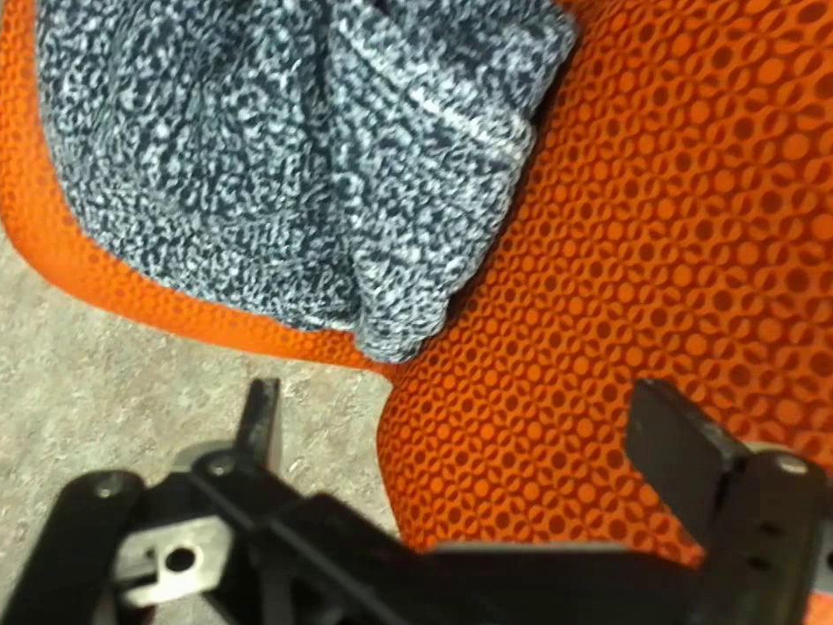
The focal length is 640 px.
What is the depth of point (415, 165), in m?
0.432
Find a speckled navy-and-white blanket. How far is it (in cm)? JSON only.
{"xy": [290, 157], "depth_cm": 46.2}
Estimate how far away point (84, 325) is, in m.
1.316
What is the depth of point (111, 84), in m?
0.496
